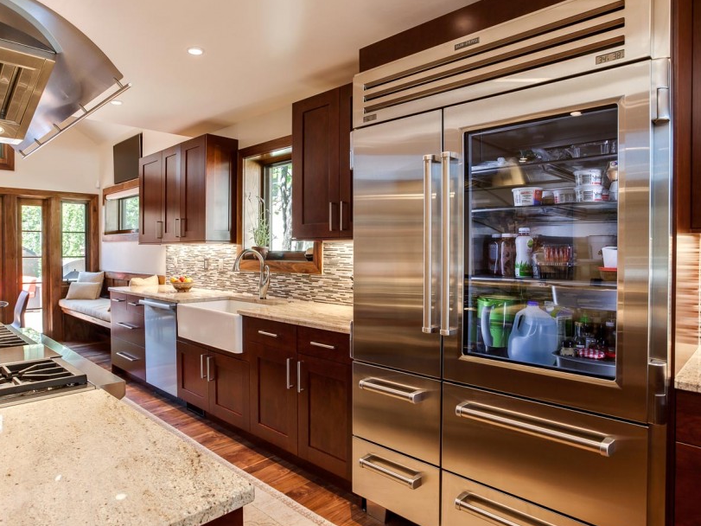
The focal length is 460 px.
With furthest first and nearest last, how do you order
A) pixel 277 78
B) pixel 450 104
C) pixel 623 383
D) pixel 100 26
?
pixel 277 78 → pixel 100 26 → pixel 450 104 → pixel 623 383

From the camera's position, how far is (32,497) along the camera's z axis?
2.28 ft

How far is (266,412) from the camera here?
2857 mm

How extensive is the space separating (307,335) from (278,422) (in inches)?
24.8

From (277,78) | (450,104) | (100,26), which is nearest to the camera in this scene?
(450,104)

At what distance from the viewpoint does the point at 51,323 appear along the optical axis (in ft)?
20.4

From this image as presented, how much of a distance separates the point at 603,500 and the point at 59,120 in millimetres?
2382

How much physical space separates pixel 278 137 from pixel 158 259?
104 inches

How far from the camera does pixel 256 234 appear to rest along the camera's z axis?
3.96 meters

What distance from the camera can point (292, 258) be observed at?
373cm

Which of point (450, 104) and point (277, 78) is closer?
point (450, 104)

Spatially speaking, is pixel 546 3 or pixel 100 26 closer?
pixel 546 3

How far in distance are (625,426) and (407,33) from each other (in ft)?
5.86

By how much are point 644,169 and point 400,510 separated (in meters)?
1.68

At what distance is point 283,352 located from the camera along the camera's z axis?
2.72 meters

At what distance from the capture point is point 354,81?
2.28 meters

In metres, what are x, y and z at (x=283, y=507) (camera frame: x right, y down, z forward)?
(-0.34, 1.23, 2.29)

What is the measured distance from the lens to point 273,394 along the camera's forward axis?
2801 millimetres

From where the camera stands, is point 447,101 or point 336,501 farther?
point 336,501

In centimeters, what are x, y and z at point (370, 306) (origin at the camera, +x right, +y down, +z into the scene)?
(9, 21, 218)

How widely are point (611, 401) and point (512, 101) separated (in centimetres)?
111

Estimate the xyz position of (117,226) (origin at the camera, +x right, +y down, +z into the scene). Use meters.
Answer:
(-3.31, -0.52, 6.37)

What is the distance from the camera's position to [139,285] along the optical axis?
497 cm
